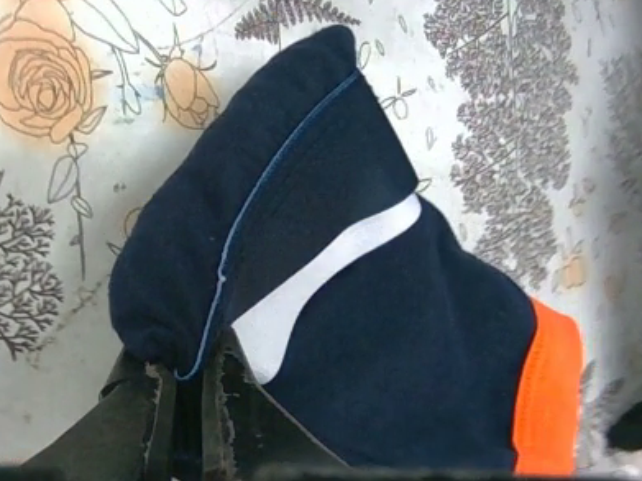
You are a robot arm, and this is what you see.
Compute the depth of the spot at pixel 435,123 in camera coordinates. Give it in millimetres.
Roughly 246 mm.
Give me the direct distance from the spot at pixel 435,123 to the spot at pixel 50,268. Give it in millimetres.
Roughly 143 mm.
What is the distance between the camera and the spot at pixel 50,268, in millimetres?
Roughly 149 mm.
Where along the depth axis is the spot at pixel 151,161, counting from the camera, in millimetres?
Roughly 171 mm.
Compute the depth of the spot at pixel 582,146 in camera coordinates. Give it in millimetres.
Roughly 304 mm.
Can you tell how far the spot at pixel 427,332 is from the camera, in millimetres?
Roughly 189 mm.
